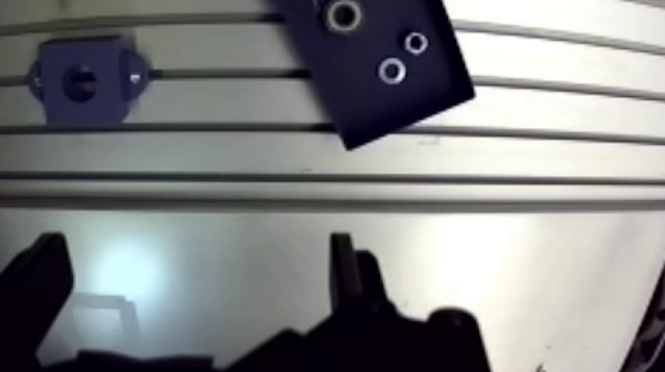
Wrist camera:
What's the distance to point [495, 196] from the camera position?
~53.6 centimeters
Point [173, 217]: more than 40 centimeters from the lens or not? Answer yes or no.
Yes
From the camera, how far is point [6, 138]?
~46.7 centimeters
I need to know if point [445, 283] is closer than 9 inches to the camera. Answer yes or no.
No
